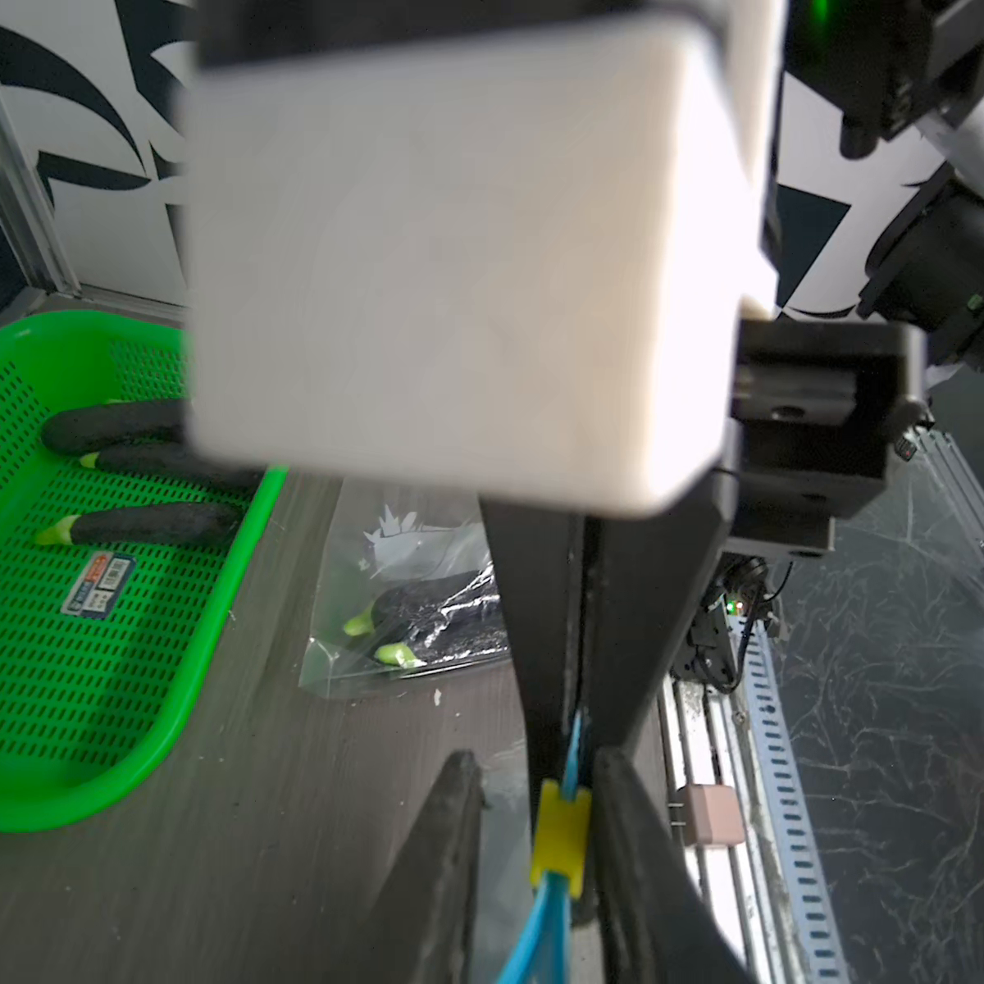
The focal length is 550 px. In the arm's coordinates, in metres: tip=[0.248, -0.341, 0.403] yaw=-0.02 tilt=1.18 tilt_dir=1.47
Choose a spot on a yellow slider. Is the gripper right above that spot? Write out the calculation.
Yellow slider: at (559, 838)
Going straight down, the gripper lands at: (528, 784)
Error right in the picture ≈ 0.005 m
Error up in the picture ≈ -0.007 m
Picture right, in the arm's axes = (cos(yaw), sin(yaw)) = (cos(-0.02), sin(-0.02)) = (1.000, -0.020)
Picture up, in the arm's axes = (-sin(yaw), cos(yaw)) = (0.020, 1.000)
Move = error right × picture right + error up × picture up = 0.005 × (1.000, -0.020) + (-0.007) × (0.020, 1.000) = (0.005, -0.007) m
New position = tip + move = (0.248, -0.341) + (0.005, -0.007) = (0.253, -0.348) m
Length of the move = √(0.005² + (-0.007)²) = 0.009 m
Lined up (within 0.02 m)? 0.009 < 0.02, so yes
